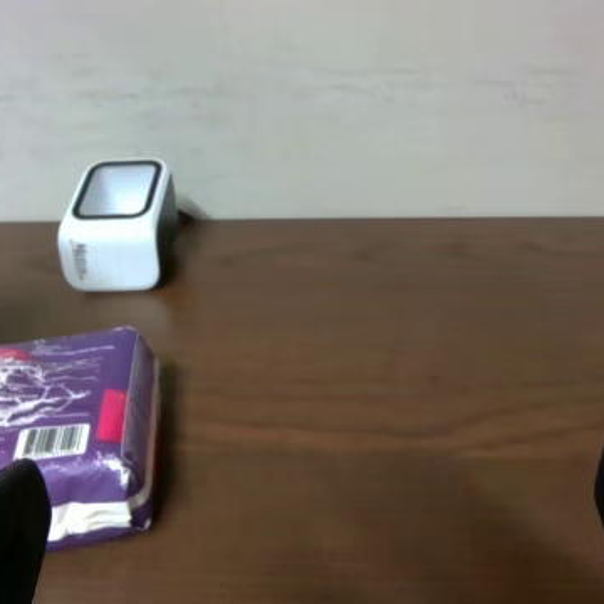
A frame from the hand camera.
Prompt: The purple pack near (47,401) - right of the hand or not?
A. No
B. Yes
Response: A.

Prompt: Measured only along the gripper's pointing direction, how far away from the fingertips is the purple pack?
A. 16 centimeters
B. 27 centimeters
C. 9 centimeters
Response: A.

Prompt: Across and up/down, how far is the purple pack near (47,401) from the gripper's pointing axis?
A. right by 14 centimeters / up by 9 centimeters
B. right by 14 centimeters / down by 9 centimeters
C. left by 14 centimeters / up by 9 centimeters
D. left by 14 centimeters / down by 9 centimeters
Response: D.

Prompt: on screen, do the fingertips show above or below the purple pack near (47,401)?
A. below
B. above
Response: A.

